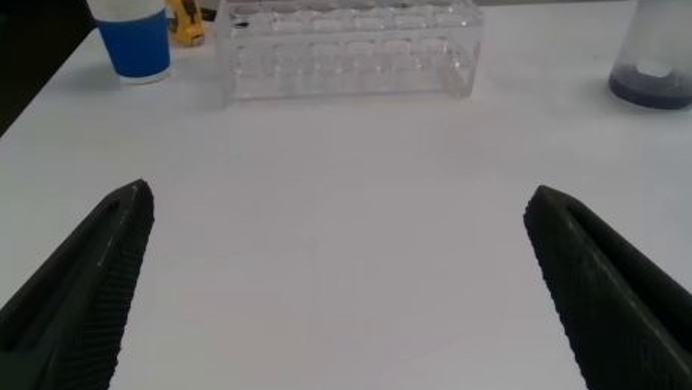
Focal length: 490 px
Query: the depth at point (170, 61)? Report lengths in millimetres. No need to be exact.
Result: 544
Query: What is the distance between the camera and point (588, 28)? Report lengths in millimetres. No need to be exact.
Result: 616
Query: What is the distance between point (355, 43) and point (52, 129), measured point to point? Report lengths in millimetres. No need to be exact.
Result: 290
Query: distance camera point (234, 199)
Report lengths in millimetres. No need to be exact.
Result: 355
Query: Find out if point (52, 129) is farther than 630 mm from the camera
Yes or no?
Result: no
